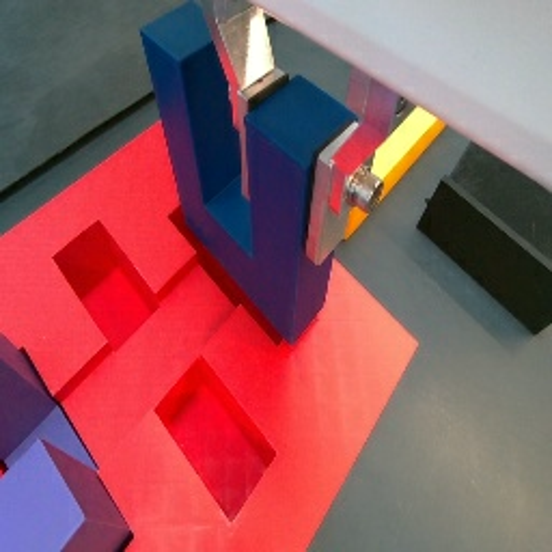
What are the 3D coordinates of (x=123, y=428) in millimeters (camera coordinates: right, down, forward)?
(-81, 62, 186)

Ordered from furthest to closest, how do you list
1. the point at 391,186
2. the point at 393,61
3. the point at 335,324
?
the point at 391,186, the point at 335,324, the point at 393,61

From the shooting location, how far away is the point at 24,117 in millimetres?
295

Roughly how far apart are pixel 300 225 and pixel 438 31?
74mm

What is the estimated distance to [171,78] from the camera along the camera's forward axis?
0.507 feet

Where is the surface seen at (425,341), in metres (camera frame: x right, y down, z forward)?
(0.127, 0.039, 0.273)

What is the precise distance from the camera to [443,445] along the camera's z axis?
0.790 ft

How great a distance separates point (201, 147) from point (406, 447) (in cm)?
20.4

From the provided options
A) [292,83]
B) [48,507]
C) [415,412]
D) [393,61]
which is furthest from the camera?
[415,412]

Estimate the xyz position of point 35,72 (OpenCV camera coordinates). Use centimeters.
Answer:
(-20.7, -13.7, 29.6)

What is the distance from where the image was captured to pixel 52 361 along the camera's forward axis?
18.9cm

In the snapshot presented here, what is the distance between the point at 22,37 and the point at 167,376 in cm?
26.5

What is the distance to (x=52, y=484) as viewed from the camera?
116 millimetres

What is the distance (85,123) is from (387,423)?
0.335 m

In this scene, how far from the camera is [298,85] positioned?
5.29 inches

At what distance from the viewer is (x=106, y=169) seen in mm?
247

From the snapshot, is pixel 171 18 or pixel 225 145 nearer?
pixel 171 18

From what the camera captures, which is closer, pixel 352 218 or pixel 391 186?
pixel 352 218

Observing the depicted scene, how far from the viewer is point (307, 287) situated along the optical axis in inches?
6.64

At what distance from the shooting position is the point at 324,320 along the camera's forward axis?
0.213 meters

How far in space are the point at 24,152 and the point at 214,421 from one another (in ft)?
0.818

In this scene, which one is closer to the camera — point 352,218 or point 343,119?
point 343,119

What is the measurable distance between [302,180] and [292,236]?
0.084 feet
